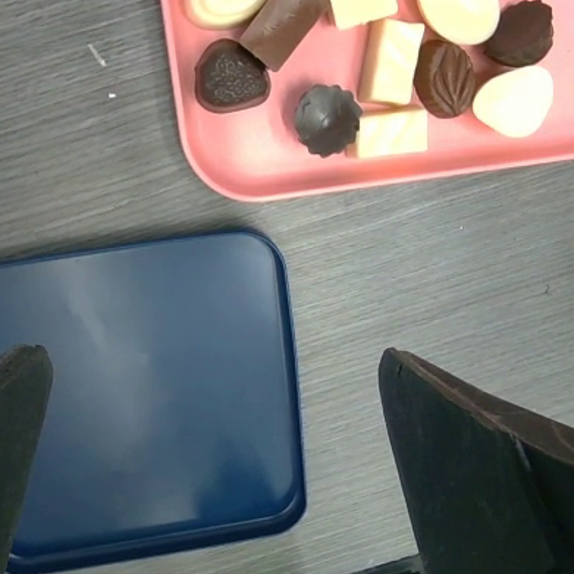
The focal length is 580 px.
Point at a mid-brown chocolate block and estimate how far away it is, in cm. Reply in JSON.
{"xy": [294, 8], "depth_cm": 23.3}
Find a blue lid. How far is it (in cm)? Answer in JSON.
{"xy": [171, 448], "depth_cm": 32.1}
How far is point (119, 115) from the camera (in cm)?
26.0
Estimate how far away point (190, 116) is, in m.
0.259
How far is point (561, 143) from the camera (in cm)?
27.9
